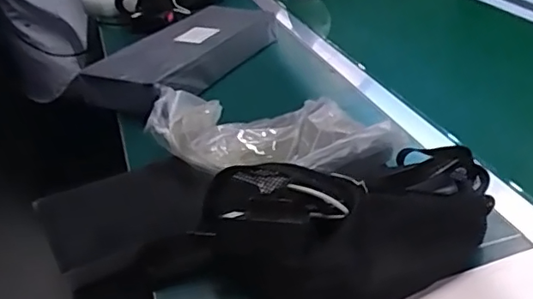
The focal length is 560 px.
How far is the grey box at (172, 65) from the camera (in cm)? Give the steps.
Edges: (86, 104), (269, 16)
True size ≈ 32.2 cm
Size in the image = √((269 − 86)² + (104 − 16)²) = 203 px
Depth = focal length × true size ÷ size in the image = 560 × 32.2 ÷ 203 = 88.8 cm
